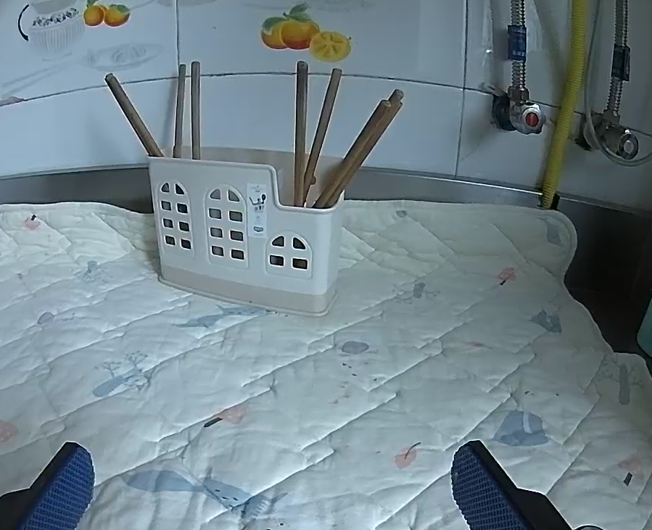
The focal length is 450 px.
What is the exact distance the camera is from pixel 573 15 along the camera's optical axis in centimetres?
38.9

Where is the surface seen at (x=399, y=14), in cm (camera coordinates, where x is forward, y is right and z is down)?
(44.5, 9.0, -28.3)

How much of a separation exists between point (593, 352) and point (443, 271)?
0.201 m

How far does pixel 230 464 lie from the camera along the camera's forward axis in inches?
10.04

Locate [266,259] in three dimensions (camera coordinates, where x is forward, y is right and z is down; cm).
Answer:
(41.5, -5.5, -0.6)

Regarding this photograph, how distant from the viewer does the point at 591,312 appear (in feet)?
1.567

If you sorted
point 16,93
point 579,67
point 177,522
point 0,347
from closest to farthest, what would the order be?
1. point 177,522
2. point 0,347
3. point 579,67
4. point 16,93

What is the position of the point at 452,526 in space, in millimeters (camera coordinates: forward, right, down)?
(219, 78, 146)

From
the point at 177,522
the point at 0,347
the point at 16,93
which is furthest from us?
the point at 16,93

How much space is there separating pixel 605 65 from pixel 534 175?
0.176 meters

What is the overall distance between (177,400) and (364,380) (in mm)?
144

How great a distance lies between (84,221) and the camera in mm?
515

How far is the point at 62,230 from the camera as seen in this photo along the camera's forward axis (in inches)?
20.34

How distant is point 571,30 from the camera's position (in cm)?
40.4

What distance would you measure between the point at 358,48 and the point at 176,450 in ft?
1.445

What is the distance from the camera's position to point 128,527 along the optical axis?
200 mm

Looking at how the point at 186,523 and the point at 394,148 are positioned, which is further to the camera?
the point at 394,148

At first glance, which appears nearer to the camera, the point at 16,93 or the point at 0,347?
the point at 0,347

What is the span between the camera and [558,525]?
0.065 metres

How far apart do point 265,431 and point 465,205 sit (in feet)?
1.142

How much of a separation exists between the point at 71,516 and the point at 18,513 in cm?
1.9

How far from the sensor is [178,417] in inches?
11.35

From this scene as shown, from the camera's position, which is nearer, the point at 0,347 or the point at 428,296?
the point at 0,347
